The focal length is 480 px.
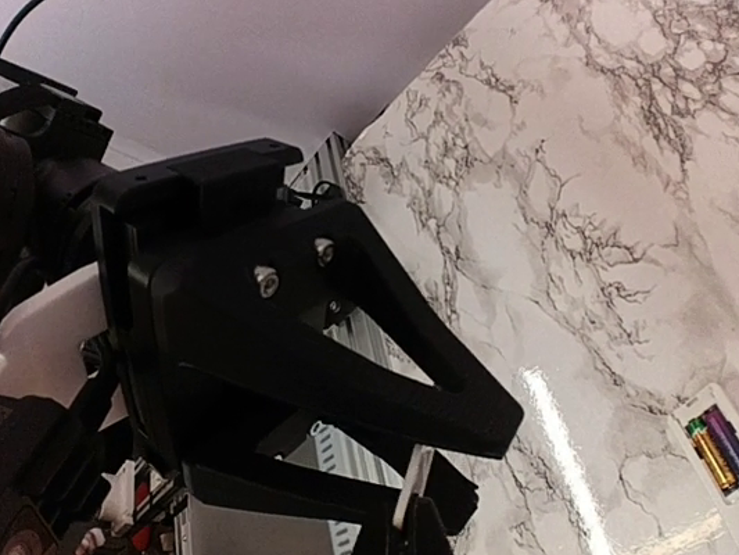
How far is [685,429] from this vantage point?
20.6cm

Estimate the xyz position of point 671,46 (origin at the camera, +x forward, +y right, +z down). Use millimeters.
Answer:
(295, 238, -184)

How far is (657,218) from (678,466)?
0.159 meters

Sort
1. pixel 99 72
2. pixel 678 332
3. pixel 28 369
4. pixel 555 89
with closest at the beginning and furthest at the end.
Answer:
pixel 28 369
pixel 678 332
pixel 555 89
pixel 99 72

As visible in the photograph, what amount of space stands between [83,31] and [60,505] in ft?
2.063

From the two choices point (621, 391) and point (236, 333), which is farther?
point (621, 391)

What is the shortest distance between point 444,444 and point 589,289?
0.816 ft

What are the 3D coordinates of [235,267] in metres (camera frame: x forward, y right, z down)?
(0.099, -0.029, -0.002)

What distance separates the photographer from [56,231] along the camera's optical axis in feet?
0.450

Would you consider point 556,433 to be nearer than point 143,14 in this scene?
Yes

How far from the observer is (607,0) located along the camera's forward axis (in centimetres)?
35.9

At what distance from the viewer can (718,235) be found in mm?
237

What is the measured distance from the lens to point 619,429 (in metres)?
0.252

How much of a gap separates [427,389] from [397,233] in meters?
0.400

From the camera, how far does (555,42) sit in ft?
1.314

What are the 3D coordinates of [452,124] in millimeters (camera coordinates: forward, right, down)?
(483, 87, -162)

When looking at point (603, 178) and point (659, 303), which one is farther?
point (603, 178)

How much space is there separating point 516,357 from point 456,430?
25.6cm

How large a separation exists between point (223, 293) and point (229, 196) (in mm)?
32

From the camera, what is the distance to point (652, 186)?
284mm

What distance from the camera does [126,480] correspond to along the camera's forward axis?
2.922 feet

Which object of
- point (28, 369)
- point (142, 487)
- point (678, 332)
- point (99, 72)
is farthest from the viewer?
point (142, 487)

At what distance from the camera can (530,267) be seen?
0.348 meters
